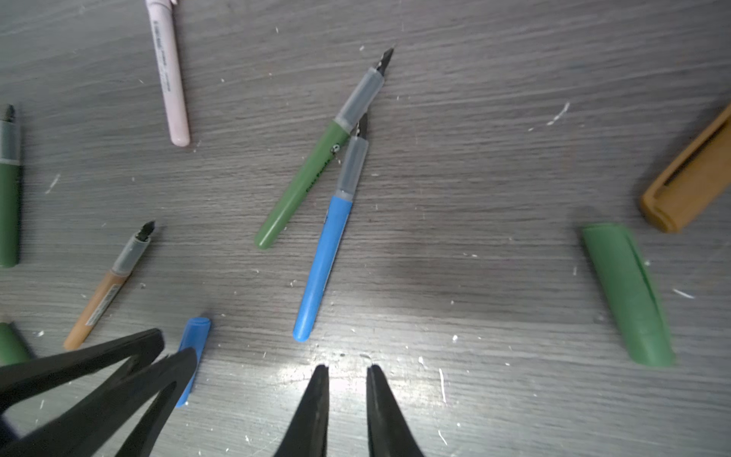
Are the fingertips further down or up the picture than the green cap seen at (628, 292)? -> The fingertips are further down in the picture.
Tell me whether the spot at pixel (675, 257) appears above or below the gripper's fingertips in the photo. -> In the photo, the spot at pixel (675, 257) is above the gripper's fingertips.
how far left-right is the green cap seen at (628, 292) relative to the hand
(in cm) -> About 11.4 cm right.
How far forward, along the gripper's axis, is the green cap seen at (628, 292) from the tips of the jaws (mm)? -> Roughly 23 mm ahead of the tips.
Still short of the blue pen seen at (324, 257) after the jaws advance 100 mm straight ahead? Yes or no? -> no
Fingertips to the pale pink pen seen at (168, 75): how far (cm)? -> Something like 19.5 cm.
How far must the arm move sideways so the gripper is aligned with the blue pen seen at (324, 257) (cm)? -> 1.6 cm left or so.
